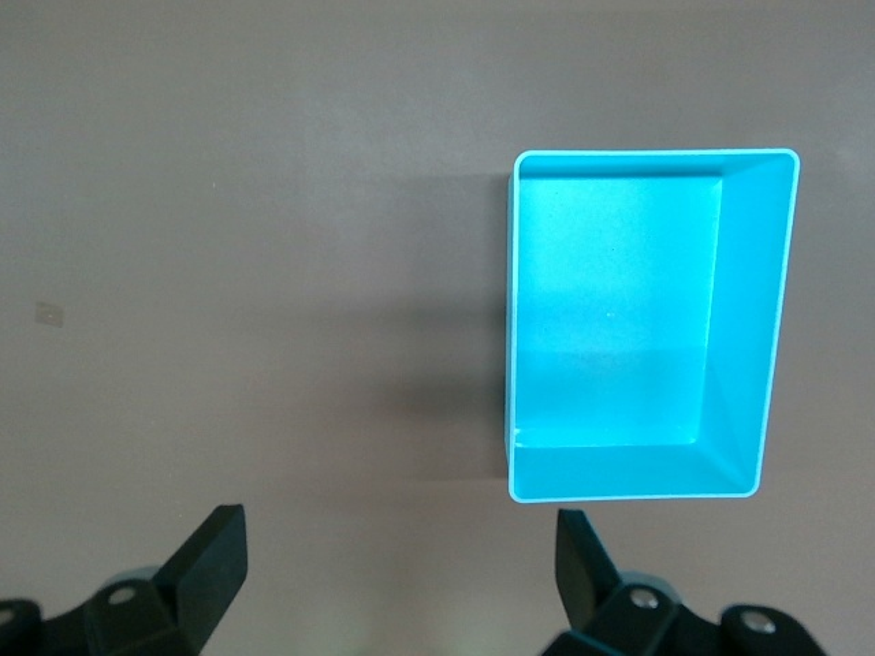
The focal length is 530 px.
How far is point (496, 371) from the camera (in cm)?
57.6
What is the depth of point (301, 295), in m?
0.557
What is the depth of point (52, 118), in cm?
51.8
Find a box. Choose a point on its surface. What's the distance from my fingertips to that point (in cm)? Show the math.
Where the fingertips would meet: at (406, 522), depth ≈ 16.4 cm
Box: at (648, 253), depth ≈ 55.2 cm
Ahead = object depth - fingertip depth = 55.2 - 16.4 = 38.8 cm
Right of the fingertips ≈ 22.8 cm
Down from the fingertips ≈ -14.0 cm
Straight-line distance = √(ahead² + right² + down²) = √(38.8² + 22.8² + (-14.0)²) = 47.1 cm
